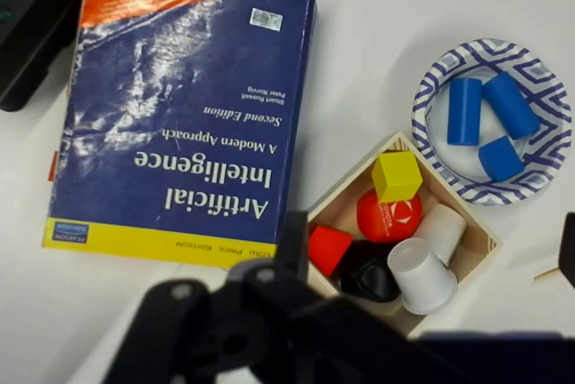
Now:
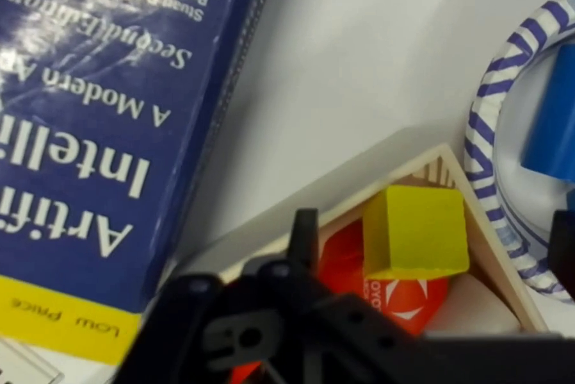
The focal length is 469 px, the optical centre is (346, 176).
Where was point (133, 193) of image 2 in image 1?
[266, 186]
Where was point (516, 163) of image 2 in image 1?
[446, 143]
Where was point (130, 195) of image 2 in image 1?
[265, 187]
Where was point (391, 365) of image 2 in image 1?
on the gripper
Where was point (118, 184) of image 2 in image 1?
[259, 183]
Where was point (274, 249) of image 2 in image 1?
[331, 198]
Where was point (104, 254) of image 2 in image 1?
[257, 217]
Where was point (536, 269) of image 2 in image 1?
[464, 189]
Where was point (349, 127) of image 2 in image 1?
[355, 143]
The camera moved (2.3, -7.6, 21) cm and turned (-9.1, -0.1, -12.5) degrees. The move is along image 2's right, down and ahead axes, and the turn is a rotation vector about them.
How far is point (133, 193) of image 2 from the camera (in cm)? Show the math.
Same point in image 1: (266, 186)
Lens distortion: small
Without the rotation = (266, 186) rotated by (9.1, 0.1, 12.5) degrees = (274, 94)
Shift in x = 274 - 133 = 141 px
Pixels from centre = 274 - 346 = -72 px
Depth = (focal length * move right - pixels from centre * move ahead) / shift = (469 * 2.3 - (-72) * 21) / 141 = (1078.7 - (-1512)) / 141 = 2590.7 / 141 = 18.4 cm
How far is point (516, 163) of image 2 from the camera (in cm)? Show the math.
Same point in image 1: (446, 143)
Lens distortion: small
Without the rotation = (446, 143) rotated by (9.1, 0.1, 12.5) degrees = (462, 91)
Shift in y = 91 - 163 = -72 px
Pixels from centre = 91 - 176 = -85 px
Depth = (focal length * move down - pixels from centre * move ahead) / shift = (469 * (-7.6) - (-85) * 21) / (-72) = (-3564.4 - (-1785)) / (-72) = -1779.4 / (-72) = 24.7 cm
